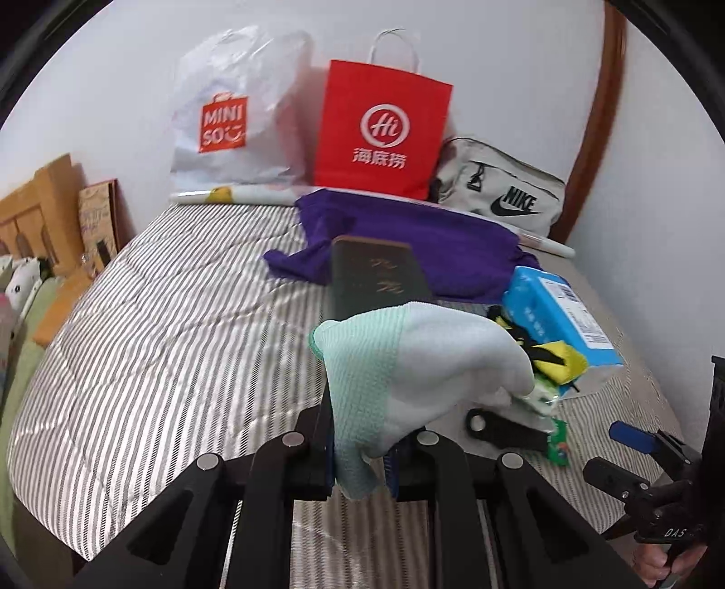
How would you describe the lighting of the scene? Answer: Bright and fairly even.
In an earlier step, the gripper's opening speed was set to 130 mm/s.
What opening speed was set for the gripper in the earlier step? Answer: 130 mm/s.
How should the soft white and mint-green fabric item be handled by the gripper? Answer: It should be held gently but securely so that the fabric is neither stretched nor dropped.
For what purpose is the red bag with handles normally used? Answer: It is normally used for carrying purchases or other items.
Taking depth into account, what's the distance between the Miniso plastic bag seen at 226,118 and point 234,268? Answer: 0.267 m
